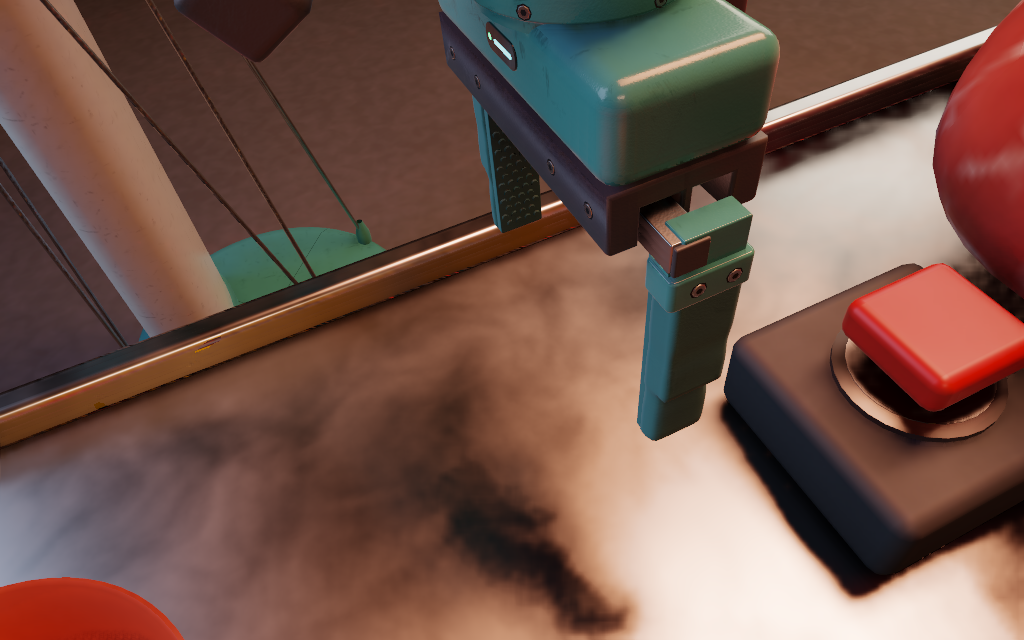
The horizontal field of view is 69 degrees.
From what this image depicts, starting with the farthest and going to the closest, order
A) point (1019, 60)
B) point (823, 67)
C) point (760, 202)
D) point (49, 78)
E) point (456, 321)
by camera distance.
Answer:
point (823, 67)
point (49, 78)
point (760, 202)
point (456, 321)
point (1019, 60)

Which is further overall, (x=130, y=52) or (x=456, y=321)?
(x=130, y=52)

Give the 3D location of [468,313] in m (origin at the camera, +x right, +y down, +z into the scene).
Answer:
(-0.025, -0.004, 0.418)

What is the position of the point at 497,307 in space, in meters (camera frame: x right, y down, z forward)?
(-0.008, -0.007, 0.419)

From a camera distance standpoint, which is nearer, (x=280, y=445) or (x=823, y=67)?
(x=280, y=445)

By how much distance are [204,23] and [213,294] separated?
42.45 inches

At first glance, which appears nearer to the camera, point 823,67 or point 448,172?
point 448,172

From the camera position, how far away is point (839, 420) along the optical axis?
0.991ft

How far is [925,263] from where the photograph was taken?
41.5cm

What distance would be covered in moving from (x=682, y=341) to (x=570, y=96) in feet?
0.24

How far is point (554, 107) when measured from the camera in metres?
0.18

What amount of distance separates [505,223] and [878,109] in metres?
0.33

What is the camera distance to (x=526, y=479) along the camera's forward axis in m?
0.35

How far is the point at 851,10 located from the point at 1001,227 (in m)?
2.37

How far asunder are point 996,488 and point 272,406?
32.7 centimetres

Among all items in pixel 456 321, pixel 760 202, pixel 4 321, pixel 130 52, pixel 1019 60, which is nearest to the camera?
pixel 1019 60

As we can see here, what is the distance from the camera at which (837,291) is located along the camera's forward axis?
1.335 ft

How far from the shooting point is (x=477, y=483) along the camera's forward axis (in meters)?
0.35

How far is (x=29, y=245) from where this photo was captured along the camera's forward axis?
6.129ft

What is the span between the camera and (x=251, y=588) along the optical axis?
0.32m

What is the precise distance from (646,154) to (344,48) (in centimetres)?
245.9

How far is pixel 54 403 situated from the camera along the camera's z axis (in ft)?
1.23

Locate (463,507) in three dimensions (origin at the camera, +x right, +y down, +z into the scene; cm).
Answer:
(-2.2, 8.6, 33.9)
